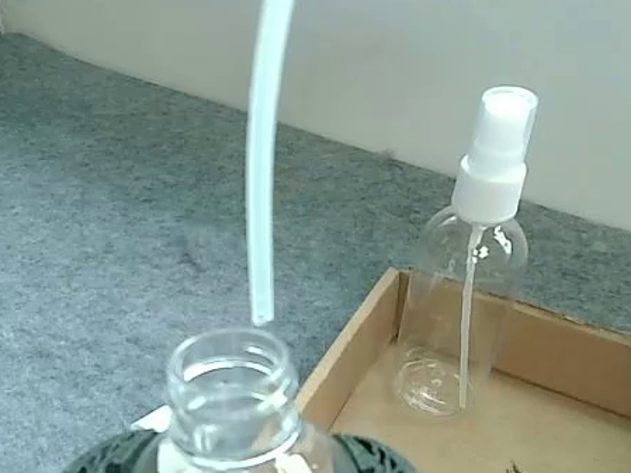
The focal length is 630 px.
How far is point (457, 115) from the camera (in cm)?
43.4
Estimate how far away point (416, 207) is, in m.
0.424
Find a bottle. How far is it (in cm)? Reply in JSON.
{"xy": [468, 270], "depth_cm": 23.7}
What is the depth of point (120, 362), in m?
0.309
